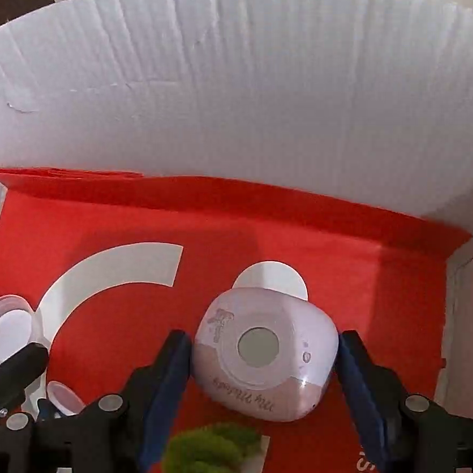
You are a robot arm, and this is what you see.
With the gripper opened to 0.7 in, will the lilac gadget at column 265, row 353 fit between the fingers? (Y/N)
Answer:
N.
